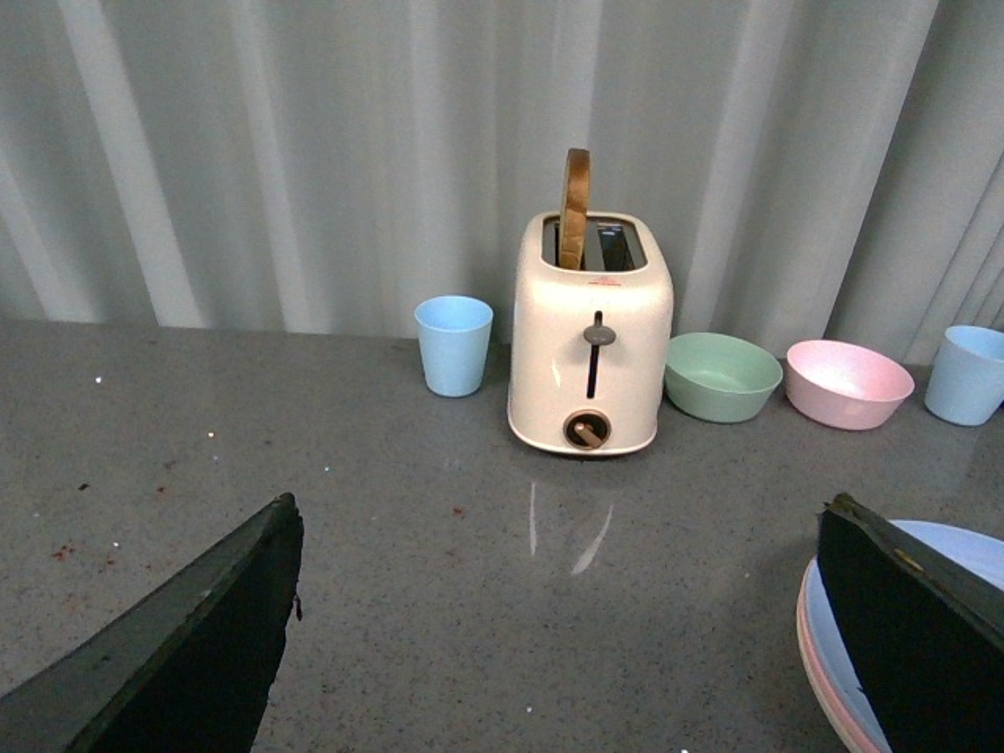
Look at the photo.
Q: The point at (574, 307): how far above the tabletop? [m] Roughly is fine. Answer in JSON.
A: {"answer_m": 0.15}
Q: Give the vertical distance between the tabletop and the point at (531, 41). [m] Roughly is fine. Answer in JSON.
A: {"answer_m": 0.33}
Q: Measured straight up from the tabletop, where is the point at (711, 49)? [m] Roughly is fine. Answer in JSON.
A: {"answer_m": 0.33}
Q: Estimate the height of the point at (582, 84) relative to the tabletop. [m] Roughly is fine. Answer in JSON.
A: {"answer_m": 0.29}
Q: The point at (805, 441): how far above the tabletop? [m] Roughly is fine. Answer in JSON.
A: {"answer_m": 0.00}
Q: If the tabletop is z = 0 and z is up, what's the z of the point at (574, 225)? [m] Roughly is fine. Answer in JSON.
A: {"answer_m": 0.19}
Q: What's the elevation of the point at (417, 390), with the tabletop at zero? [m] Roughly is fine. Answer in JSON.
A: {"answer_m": 0.00}
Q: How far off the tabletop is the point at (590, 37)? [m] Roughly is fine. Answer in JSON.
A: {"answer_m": 0.33}
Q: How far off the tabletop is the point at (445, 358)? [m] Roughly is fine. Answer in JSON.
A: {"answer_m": 0.05}
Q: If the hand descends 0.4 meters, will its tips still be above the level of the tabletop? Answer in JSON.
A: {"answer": false}
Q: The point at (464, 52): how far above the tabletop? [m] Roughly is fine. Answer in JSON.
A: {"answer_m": 0.32}
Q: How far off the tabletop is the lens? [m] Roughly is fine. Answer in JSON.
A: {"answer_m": 0.35}
